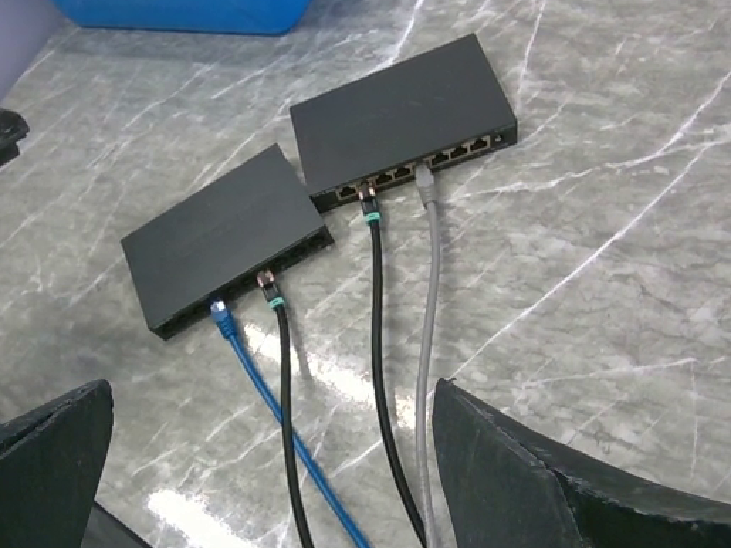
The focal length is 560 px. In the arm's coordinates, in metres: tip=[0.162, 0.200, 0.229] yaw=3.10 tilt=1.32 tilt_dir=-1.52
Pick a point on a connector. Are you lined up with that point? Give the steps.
Connector: at (267, 281)
Where the gripper would land if it went straight down: (413, 498)
Offset right in the image ≈ -0.092 m
Offset up in the image ≈ 0.159 m
Image right, in the arm's axes = (cos(yaw), sin(yaw)) = (cos(3.10), sin(3.10)) = (-0.999, 0.042)
Image up, in the arm's axes = (-sin(yaw), cos(yaw)) = (-0.042, -0.999)
Move = offset right × image right + offset up × image up = -0.092 × (-0.999, 0.042) + 0.159 × (-0.042, -0.999) = (0.085, -0.163) m
Target = tip + move = (0.162, 0.200) + (0.085, -0.163) = (0.247, 0.037) m
Distance to move = √(0.085² + (-0.163)²) = 0.184 m
Lined up (within 0.02 m)? 0.184 ≥ 0.02, so no
